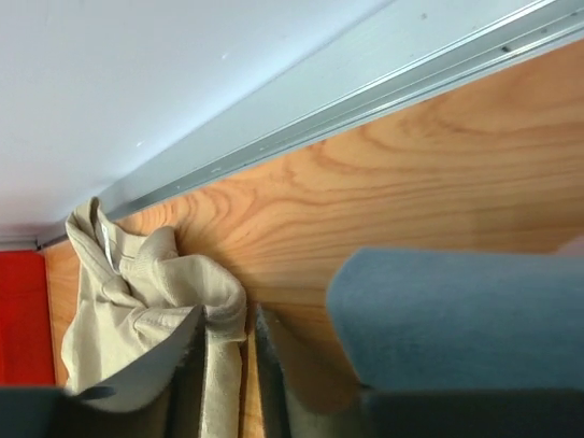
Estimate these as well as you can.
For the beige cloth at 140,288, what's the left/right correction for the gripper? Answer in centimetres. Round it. 5 centimetres left
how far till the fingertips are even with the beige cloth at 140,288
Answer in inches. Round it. 2 inches
